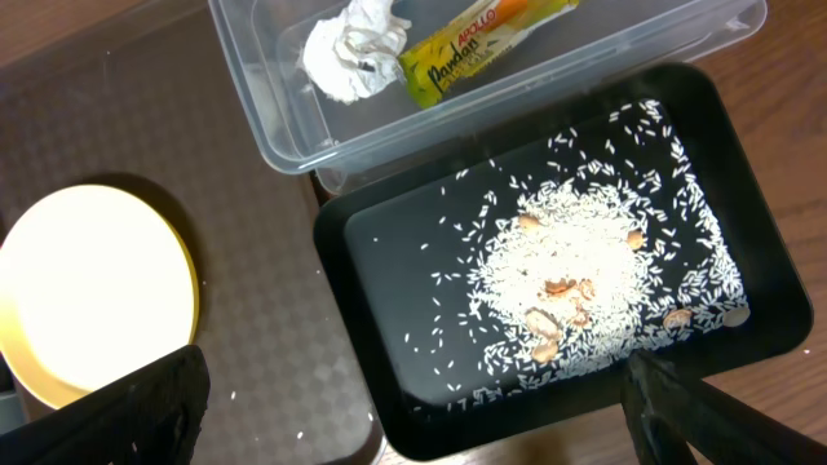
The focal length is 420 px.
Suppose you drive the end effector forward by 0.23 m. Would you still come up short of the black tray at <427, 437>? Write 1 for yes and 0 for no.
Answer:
0
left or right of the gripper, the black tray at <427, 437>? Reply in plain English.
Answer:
The side of the gripper that the black tray at <427, 437> is on is the right.
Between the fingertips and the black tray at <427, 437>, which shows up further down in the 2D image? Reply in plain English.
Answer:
In the 2D image, the black tray at <427, 437> appears further down.
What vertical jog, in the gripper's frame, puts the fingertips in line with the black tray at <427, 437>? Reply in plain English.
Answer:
The TCP, moving up or down in the gripper's own frame to center on the black tray at <427, 437>, needs to go 0.186 m down.
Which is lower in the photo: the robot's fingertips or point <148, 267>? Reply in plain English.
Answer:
In the photo, the robot's fingertips appear lower than point <148, 267>.
